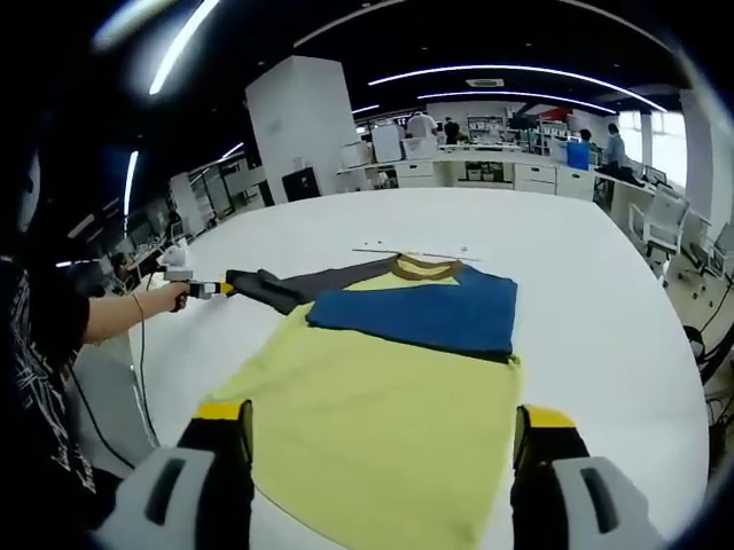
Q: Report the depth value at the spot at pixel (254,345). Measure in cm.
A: 34.7
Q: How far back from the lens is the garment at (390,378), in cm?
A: 26.0
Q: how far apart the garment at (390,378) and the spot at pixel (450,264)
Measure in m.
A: 0.248
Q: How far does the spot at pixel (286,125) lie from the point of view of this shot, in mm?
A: 2204
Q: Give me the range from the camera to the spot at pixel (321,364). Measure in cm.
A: 29.3
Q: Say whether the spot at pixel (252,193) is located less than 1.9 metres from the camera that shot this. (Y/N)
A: N
